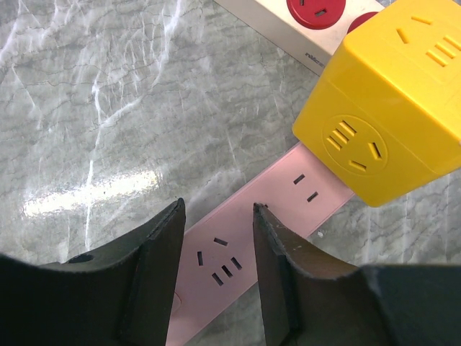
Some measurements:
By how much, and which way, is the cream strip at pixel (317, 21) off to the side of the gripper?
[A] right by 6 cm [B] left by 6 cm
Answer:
[A]
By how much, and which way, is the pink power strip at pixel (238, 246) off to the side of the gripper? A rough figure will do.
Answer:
right by 1 cm
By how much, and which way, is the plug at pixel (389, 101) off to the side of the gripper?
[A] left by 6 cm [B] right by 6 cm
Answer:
[B]
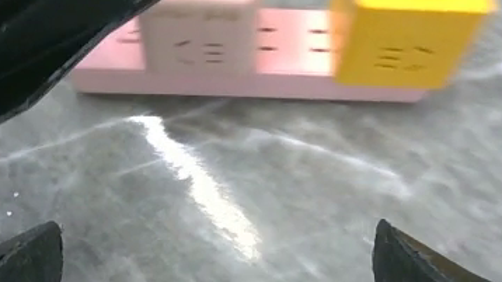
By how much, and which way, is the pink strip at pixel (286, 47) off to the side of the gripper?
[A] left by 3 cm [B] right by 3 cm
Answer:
[B]
